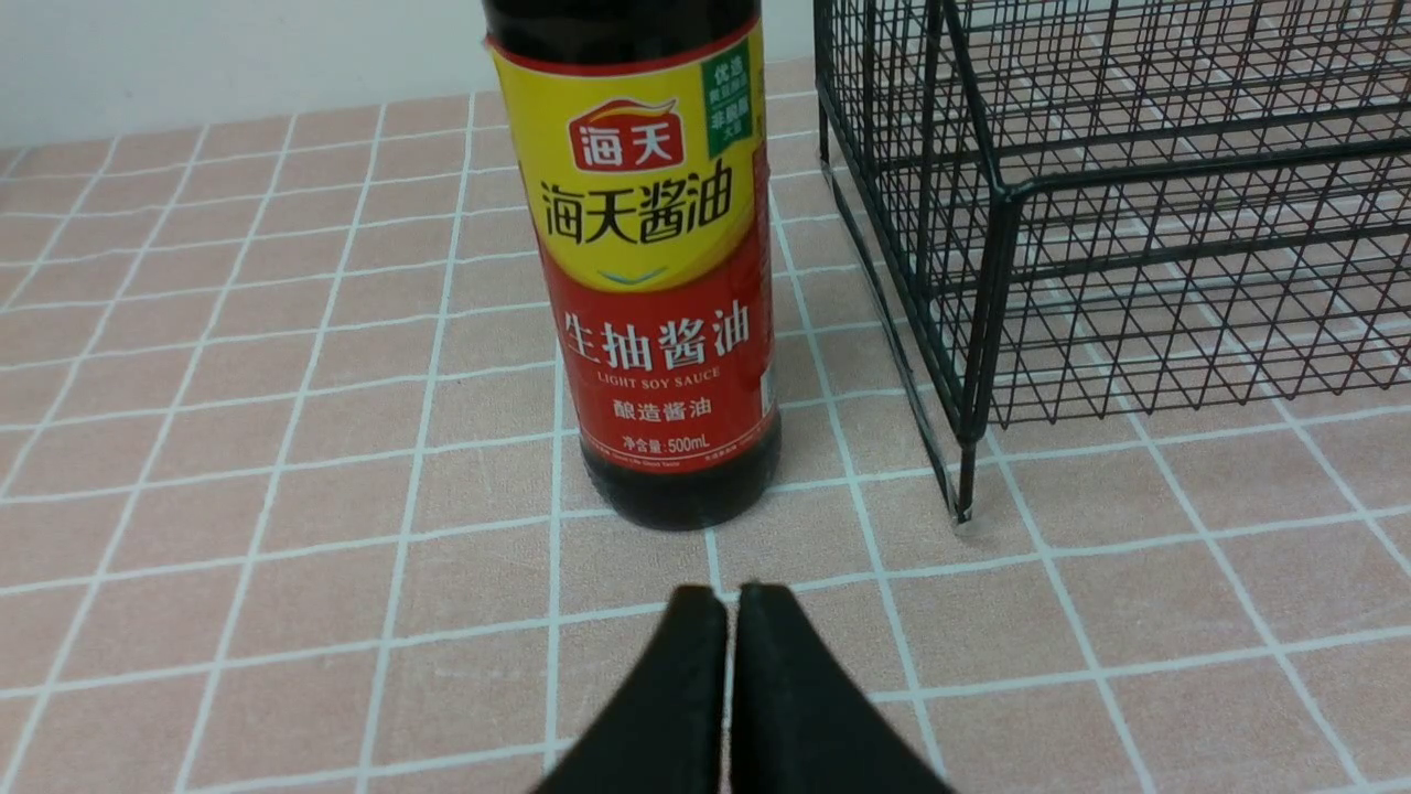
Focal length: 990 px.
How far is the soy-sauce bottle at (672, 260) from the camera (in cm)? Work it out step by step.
Physical size ~ 5.8 cm
Edges: (542, 267), (768, 256)
Size in the image = sqrt((768 - 542)**2 + (267 - 256)**2) = 226 px
Depth = focal length * physical size / size in the image = 990 * 5.8 / 226 = 25.4 cm
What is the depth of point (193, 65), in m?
0.52
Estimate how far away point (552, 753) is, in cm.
25.9
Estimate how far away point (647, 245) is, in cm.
23.1
